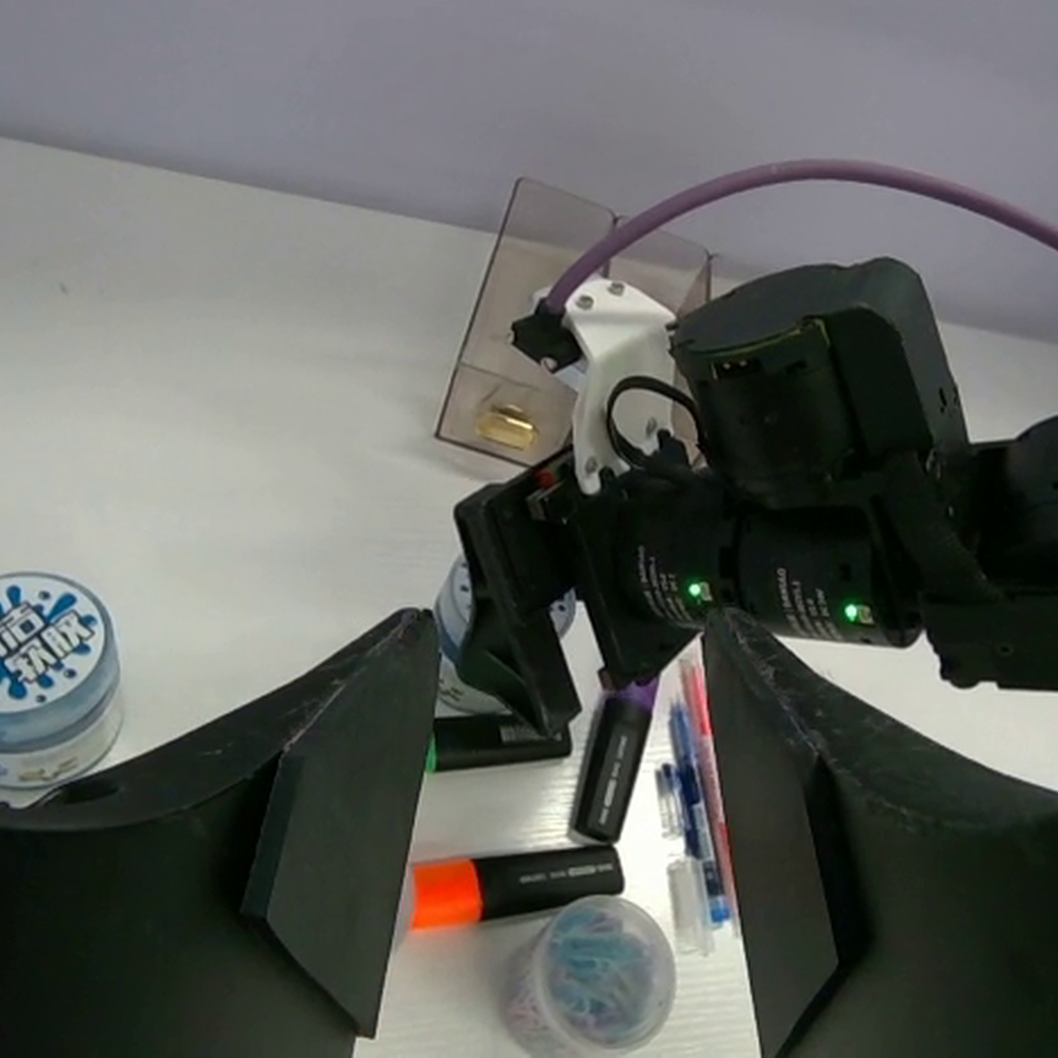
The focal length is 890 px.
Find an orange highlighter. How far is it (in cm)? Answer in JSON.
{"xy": [501, 886], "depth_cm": 39.4}
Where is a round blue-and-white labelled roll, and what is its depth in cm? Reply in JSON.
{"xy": [19, 651], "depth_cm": 32.6}
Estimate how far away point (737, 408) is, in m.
0.25
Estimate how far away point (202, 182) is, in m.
0.61
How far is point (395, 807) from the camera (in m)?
0.12
